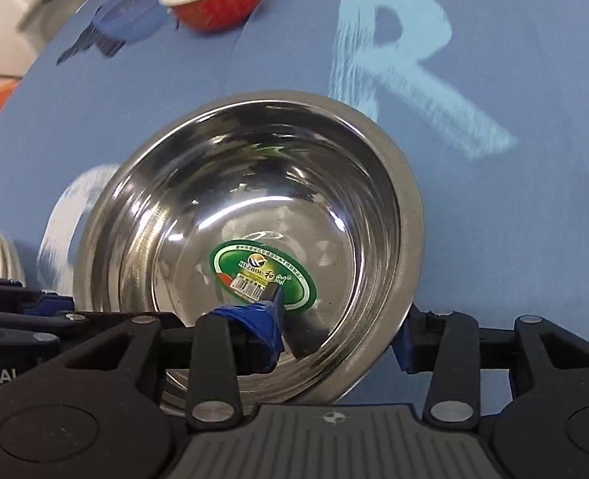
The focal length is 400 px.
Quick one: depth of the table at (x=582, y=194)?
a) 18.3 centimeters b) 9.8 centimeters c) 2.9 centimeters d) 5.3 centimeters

a

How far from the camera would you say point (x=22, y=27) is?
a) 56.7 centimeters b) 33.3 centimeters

a

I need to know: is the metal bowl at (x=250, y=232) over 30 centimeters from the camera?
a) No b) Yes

a

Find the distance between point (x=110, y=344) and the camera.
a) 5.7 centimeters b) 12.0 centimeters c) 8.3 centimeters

c

